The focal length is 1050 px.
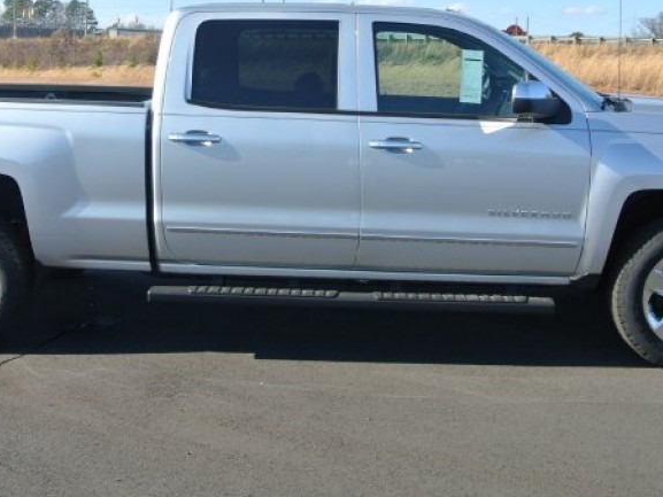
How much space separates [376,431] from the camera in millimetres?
5043

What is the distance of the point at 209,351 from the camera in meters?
6.21

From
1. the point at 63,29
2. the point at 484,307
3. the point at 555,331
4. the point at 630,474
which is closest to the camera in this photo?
the point at 630,474

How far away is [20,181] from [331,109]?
1808 millimetres

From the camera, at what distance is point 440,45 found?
5.98 metres

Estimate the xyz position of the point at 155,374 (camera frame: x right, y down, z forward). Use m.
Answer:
(-0.96, 0.69, 5.78)

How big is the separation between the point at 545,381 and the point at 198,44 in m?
2.71

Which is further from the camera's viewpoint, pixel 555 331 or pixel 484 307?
pixel 555 331

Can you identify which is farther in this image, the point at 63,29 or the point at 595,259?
the point at 63,29

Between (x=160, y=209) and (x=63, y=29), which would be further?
(x=63, y=29)

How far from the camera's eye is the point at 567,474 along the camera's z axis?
4626mm

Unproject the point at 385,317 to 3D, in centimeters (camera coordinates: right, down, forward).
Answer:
(36, 45, 704)

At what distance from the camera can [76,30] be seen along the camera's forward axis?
231 ft

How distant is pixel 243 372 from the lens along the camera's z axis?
585 centimetres

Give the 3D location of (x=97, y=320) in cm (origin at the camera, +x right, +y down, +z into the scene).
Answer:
(-152, 47, 679)

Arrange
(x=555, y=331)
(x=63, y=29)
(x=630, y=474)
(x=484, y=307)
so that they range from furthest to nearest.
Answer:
(x=63, y=29)
(x=555, y=331)
(x=484, y=307)
(x=630, y=474)

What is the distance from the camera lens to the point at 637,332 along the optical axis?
5.91 meters

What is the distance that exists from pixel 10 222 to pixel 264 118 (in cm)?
169

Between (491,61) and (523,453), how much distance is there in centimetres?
226

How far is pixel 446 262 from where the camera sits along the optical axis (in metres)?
5.92

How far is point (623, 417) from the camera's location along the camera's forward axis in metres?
5.31

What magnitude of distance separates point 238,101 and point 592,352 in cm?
257

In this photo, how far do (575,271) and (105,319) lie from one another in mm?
2978
